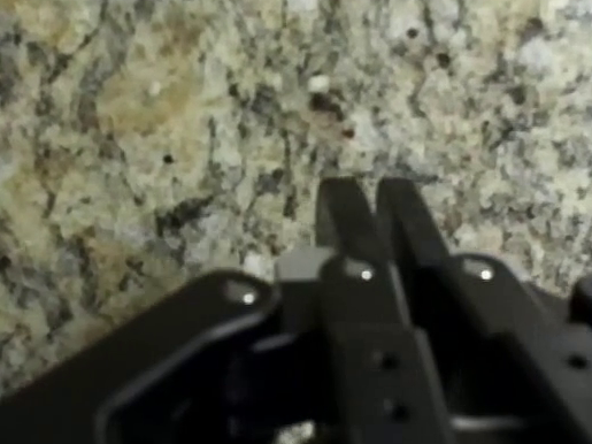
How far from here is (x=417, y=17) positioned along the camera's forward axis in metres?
0.207

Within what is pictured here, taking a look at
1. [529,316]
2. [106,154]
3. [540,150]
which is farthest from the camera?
[540,150]

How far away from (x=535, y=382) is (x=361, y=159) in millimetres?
111

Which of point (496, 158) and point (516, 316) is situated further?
point (496, 158)

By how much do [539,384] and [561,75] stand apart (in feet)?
0.436

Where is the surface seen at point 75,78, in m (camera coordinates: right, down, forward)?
(-0.052, -0.034, 0.193)

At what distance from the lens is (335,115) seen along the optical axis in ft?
0.675

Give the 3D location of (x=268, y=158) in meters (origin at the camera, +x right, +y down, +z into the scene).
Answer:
(-0.007, -0.016, 0.204)

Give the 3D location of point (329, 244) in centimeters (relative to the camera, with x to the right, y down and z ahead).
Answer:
(0.6, 0.4, 14.9)

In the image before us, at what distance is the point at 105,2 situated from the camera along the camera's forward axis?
19.2cm

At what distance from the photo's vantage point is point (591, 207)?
0.727ft

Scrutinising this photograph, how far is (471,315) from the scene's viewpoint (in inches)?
4.98

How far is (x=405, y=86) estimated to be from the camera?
8.20 inches

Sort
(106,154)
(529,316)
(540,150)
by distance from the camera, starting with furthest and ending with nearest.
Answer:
(540,150), (106,154), (529,316)

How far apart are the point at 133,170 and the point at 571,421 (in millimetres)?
129

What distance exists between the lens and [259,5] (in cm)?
19.9

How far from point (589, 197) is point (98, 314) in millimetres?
126

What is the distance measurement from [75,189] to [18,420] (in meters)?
0.107

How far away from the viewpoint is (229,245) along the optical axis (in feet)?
0.671

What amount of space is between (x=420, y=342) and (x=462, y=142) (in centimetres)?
11.4

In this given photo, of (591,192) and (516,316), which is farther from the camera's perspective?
(591,192)

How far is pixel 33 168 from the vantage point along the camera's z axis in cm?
19.3
